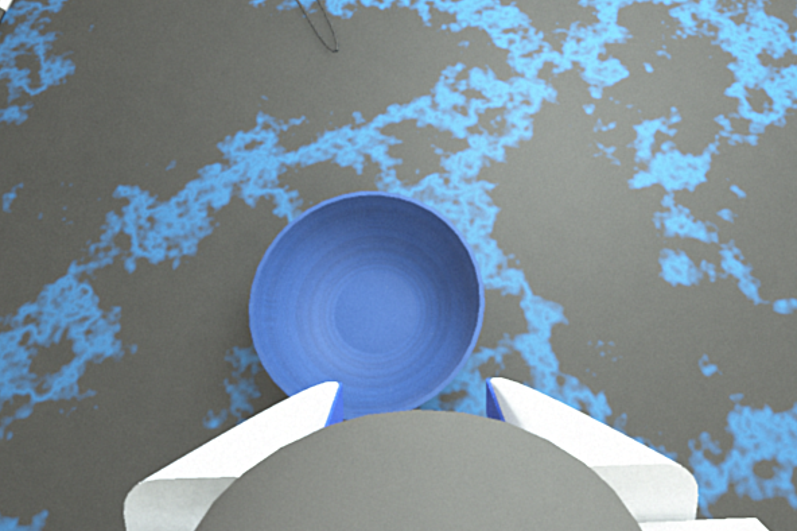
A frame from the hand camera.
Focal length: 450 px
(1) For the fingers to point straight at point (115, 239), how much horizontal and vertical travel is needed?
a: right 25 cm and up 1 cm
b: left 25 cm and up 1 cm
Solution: b
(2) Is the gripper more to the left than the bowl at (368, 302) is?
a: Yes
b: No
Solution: b
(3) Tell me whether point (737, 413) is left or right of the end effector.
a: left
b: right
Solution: b
